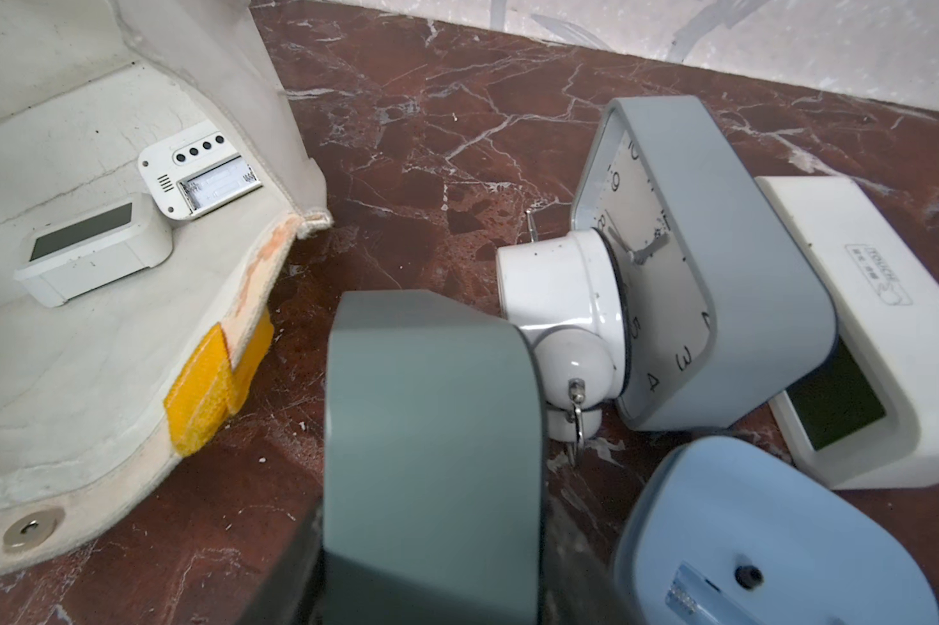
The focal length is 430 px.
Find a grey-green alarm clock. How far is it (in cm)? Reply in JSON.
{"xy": [430, 415], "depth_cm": 7.4}
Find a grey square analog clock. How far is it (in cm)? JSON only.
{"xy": [693, 255], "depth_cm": 16.2}
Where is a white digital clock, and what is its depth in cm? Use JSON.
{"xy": [893, 335], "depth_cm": 17.1}
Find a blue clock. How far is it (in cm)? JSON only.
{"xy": [760, 548], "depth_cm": 16.0}
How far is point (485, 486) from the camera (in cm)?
7.4
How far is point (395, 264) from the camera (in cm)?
30.6
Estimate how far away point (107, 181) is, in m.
0.298
